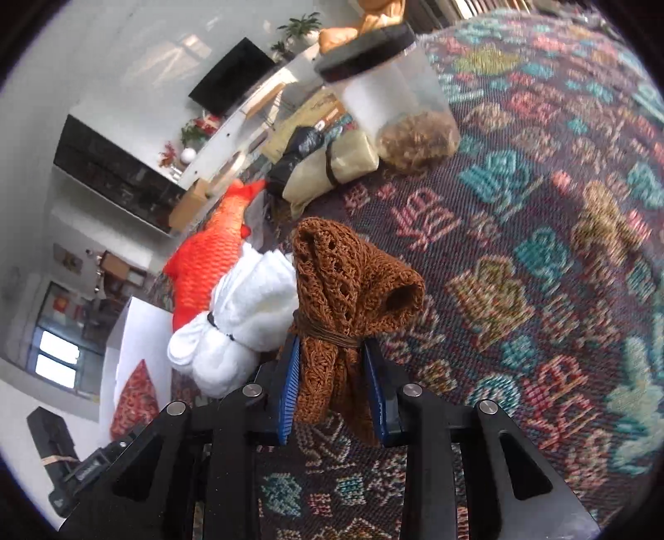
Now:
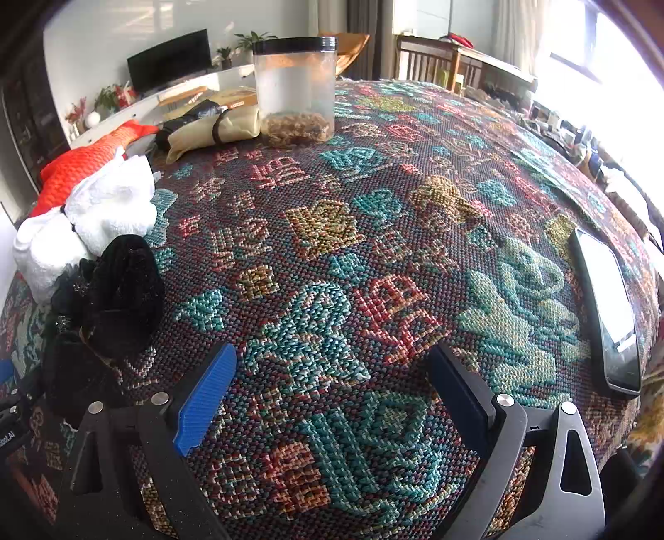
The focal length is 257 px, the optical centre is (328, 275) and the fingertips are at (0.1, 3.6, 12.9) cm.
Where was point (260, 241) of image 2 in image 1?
[431, 328]
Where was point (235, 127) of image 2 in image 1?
[352, 168]
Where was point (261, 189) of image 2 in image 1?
[414, 250]
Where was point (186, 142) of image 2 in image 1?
[304, 196]
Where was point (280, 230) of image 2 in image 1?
[449, 312]
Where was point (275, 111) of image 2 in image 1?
[382, 123]
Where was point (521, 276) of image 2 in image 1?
out of view
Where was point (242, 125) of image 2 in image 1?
[358, 163]
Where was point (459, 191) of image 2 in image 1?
[615, 205]
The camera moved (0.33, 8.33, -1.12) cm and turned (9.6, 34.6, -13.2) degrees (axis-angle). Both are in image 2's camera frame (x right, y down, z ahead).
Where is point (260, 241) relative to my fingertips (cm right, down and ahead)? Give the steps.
Match in image 1: (431, 328)
Lens distortion: small
With the camera's turn undone = (431, 328) rotated by (-9.6, -34.6, 13.2) degrees = (251, 378)
Parallax in y = 378 - 241 = 137 px
Pixels from centre = 378 - 275 = 103 px
Depth = (focal length * move down - pixels from centre * move ahead) / parallax = (257 * 8.33 - 103 * (-1.12)) / 137 = (2140.81 - (-115.36)) / 137 = 2256.17 / 137 = 16.5 cm
Right of the camera = (x - centre x) * depth / focal length = (260 - 328) * 16.5 / 257 = -4.4 cm
Down from the camera = (y - centre y) * depth / focal length = (241 - 275) * 16.5 / 257 = -2.2 cm
Offset = (right, down, depth) - fingertips = (-4.4, -2.2, 16.5) - (0.1, 3.6, 12.9) = (-4.5, -5.8, 3.6) cm
Between the fingers? no
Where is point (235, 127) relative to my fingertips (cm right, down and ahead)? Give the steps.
Match in image 1: (352, 168)
Lens distortion: too large to triangulate
Depth ~ 22.3 cm
Right of the camera ~ -9.7 cm
Down from the camera ~ -15.4 cm
Offset = (right, down, depth) - fingertips = (-9.7, -15.4, 22.3) - (0.1, 3.6, 12.9) = (-9.8, -19.0, 9.4) cm
Between the fingers? no
